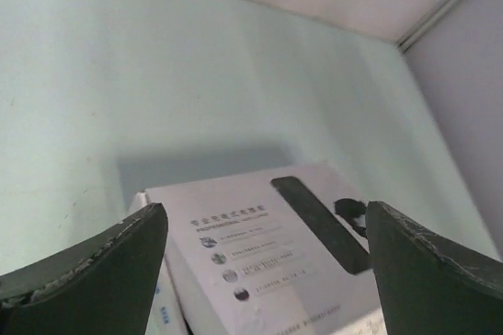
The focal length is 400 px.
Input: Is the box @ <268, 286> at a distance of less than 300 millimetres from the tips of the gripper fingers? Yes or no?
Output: Yes
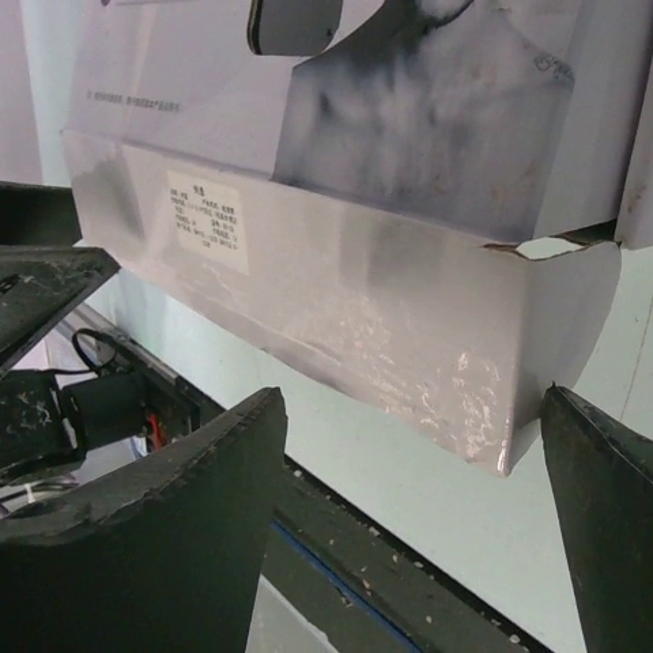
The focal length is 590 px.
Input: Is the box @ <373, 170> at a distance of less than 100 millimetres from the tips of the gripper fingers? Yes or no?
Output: Yes
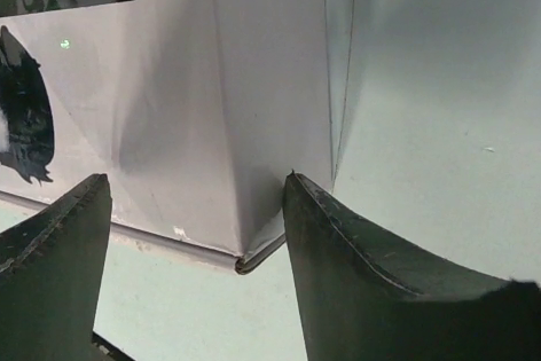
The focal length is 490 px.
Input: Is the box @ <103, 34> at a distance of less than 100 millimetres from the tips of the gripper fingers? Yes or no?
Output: Yes
